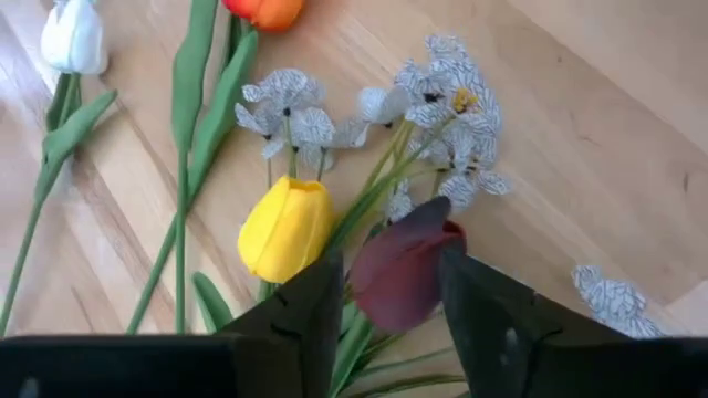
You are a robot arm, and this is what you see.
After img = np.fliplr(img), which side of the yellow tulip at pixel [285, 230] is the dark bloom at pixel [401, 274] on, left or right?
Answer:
left
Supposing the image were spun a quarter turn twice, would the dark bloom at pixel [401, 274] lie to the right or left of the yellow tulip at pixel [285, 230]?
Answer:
left
